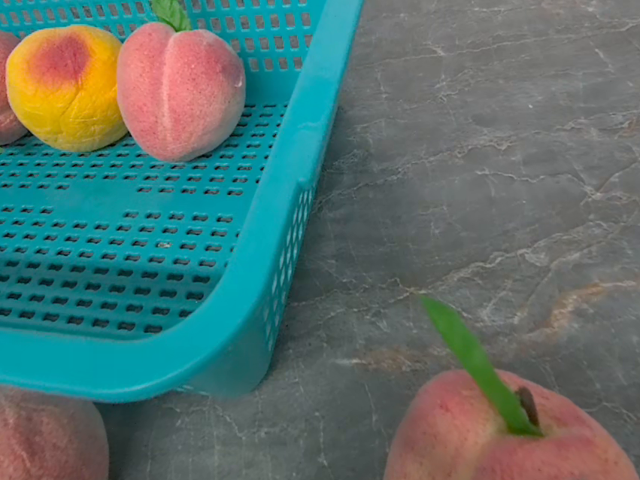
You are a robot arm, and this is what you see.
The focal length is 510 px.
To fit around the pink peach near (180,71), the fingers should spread 6.8 centimeters.
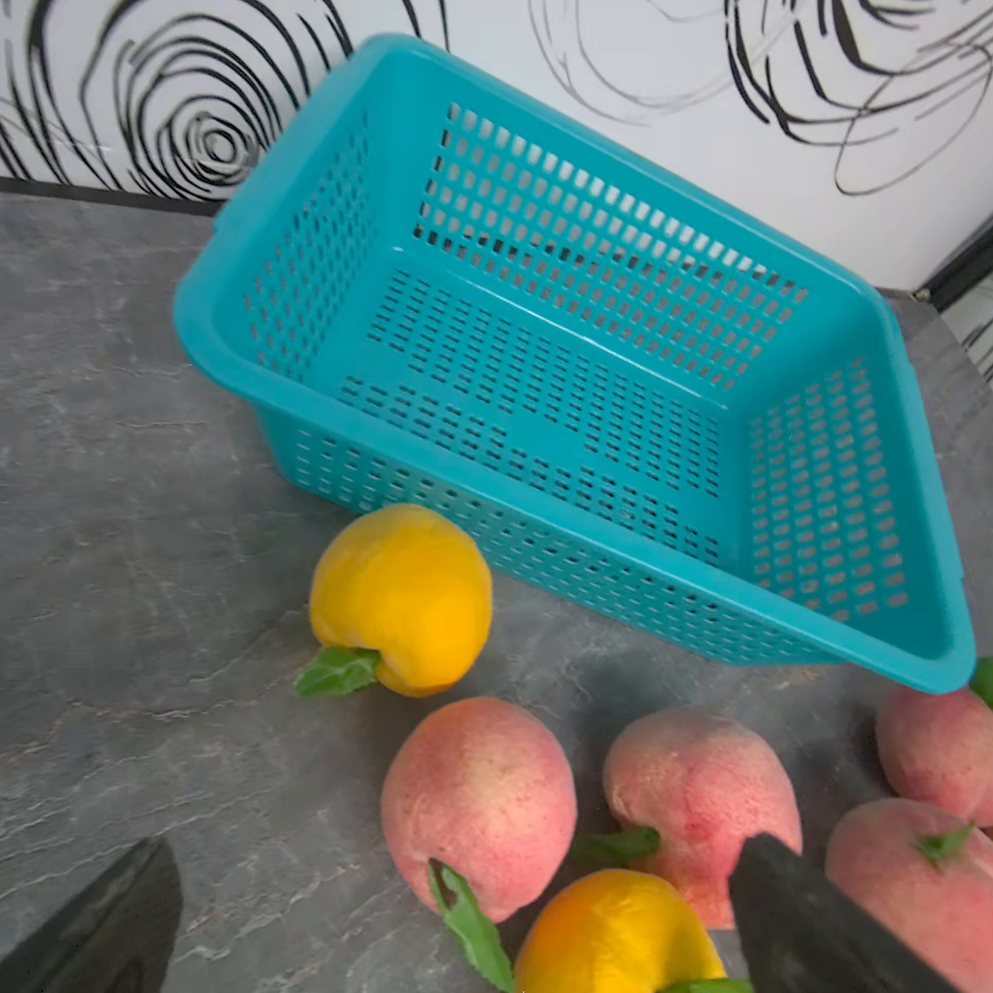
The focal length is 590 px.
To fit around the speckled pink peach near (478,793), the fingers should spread 6.9 centimeters.
